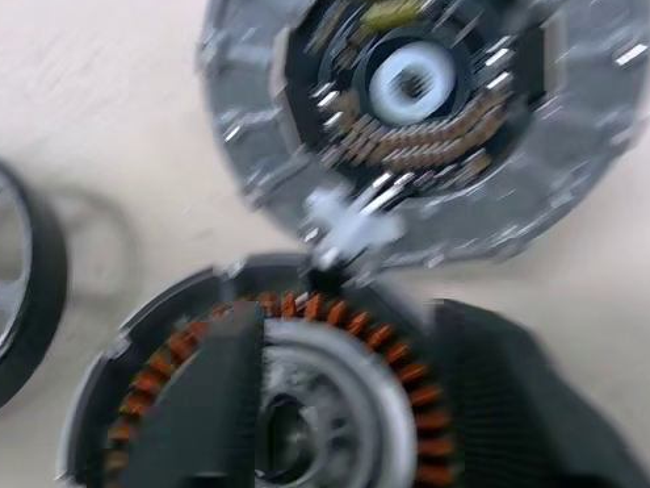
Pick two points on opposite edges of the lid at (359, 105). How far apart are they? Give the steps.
Actual size: about 9.0 cm
Edges: (209, 105), (637, 105)
Size in the image = 637 - 209 = 428 px
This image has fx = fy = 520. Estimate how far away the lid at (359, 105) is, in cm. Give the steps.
Depth = focal length * actual size / size in the image = 520 * 9.0 / 428 = 10.9 cm
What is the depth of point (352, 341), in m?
0.13
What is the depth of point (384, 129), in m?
0.12
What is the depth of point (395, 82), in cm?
11.5
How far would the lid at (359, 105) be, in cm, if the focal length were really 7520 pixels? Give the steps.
Depth = focal length * actual size / size in the image = 7520 * 9.0 / 428 = 158.1 cm
